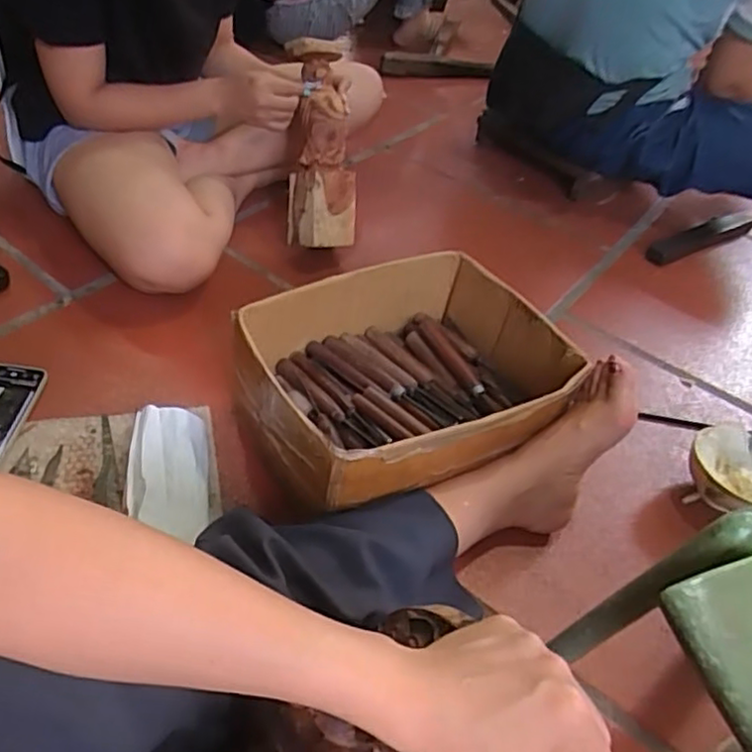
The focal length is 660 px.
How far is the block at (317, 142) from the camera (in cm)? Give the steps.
Opposite edges: (321, 40), (322, 248)
True size ~ 32.1 cm
Size in pixels = sqrt((322 - 321)**2 + (248 - 40)**2) = 208 px
Depth = focal length * true size / size in pixels = 660 * 32.1 / 208 = 101.9 cm
